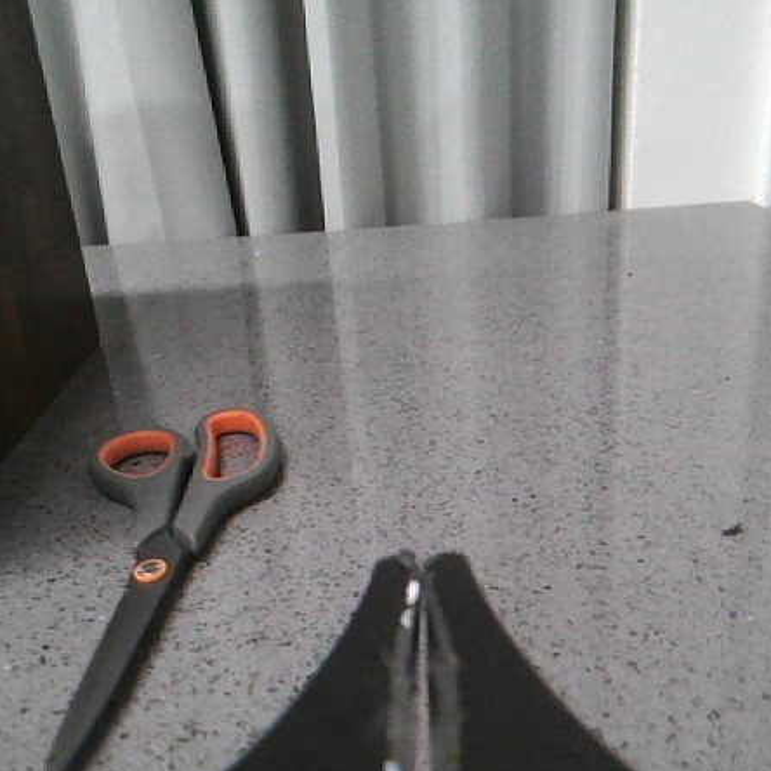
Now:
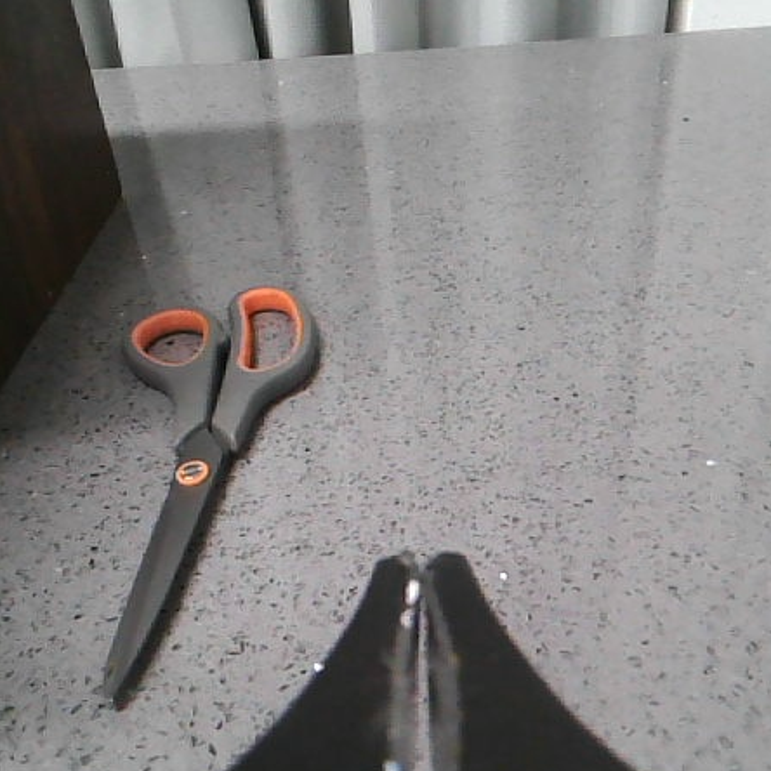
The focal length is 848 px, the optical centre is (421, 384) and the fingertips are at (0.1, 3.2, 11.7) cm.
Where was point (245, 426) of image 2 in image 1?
[206, 529]
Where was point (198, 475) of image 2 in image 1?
[156, 572]
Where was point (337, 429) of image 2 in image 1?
[298, 532]
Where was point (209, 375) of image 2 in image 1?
[172, 485]
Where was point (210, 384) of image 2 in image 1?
[174, 492]
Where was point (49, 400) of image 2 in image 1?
[11, 515]
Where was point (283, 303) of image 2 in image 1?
[250, 423]
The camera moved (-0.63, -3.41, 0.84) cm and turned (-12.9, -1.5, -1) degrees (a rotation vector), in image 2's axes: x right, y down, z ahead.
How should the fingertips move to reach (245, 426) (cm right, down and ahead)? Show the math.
Match in image 1: (206, 529)
Lens distortion: small
Without the rotation = (206, 529) rotated by (12.9, 1.5, 1) degrees = (231, 333)
Shift in y = 333 - 426 = -93 px
Pixels from centre = 333 - 384 = -51 px
Depth = (focal length * move down - pixels from centre * move ahead) / shift = (848 * (-3.41) - (-51) * 0.84) / (-93) = (-2891.68 - (-42.84)) / (-93) = -2848.84 / (-93) = 30.6 cm
Right of the camera = (x - centre x) * depth / focal length = (245 - 421) * 30.6 / 848 = -6.4 cm
Down from the camera = (y - centre y) * depth / focal length = (426 - 384) * 30.6 / 848 = 1.5 cm
From the fingertips = (right, down, depth) - fingertips = (-6.4, 1.5, 30.6) - (0.1, 3.2, 11.7) = (-6.5, -1.7, 18.9) cm
Between the fingers? no
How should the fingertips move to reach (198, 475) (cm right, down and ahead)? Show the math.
Match in image 1: (156, 572)
Lens distortion: small
Without the rotation = (156, 572) rotated by (12.9, 1.5, 1) degrees = (185, 373)
Shift in y = 373 - 475 = -102 px
Pixels from centre = 373 - 384 = -11 px
Depth = (focal length * move down - pixels from centre * move ahead) / shift = (848 * (-3.41) - (-11) * 0.84) / (-102) = (-2891.68 - (-9.24)) / (-102) = -2882.44 / (-102) = 28.3 cm
Right of the camera = (x - centre x) * depth / focal length = (198 - 421) * 28.3 / 848 = -7.4 cm
Down from the camera = (y - centre y) * depth / focal length = (475 - 384) * 28.3 / 848 = 3.0 cm
From the fingertips = (right, down, depth) - fingertips = (-7.4, 3.0, 28.3) - (0.1, 3.2, 11.7) = (-7.5, -0.2, 16.6) cm
Between the fingers? no
